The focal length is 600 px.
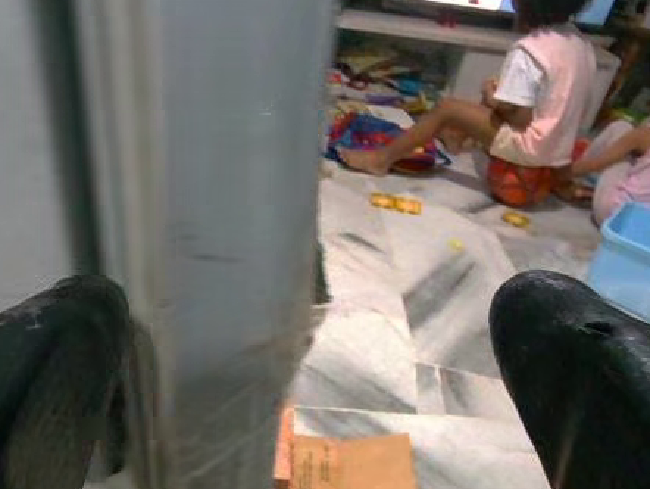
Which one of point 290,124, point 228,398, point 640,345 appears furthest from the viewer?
point 228,398

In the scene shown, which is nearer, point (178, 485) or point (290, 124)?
point (290, 124)

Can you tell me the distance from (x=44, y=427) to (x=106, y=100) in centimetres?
4.9

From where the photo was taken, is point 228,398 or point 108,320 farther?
point 228,398

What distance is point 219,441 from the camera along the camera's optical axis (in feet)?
0.442

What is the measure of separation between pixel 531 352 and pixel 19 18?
0.089m

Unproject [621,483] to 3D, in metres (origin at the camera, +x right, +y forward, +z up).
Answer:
(0.034, 0.069, -0.027)

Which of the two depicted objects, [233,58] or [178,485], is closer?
[233,58]

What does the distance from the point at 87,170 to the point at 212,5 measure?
3.4 cm

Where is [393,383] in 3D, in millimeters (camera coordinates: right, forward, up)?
(122, 1075, -251)

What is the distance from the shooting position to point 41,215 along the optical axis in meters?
0.097

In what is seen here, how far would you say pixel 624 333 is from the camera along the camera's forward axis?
0.244 ft

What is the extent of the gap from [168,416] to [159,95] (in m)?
0.069

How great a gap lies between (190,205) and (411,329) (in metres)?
1.123

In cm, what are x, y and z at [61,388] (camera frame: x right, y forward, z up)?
(-3.2, 7.0, -1.8)

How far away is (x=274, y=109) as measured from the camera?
95 millimetres

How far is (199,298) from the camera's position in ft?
0.355

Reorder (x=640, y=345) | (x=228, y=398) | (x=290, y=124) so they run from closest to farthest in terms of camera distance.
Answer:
(x=640, y=345) → (x=290, y=124) → (x=228, y=398)

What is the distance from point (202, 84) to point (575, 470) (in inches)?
2.92

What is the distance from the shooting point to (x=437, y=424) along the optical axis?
1.031m

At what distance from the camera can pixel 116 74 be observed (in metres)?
0.087

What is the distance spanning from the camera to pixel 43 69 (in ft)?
0.288

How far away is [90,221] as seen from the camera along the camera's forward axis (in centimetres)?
10.0
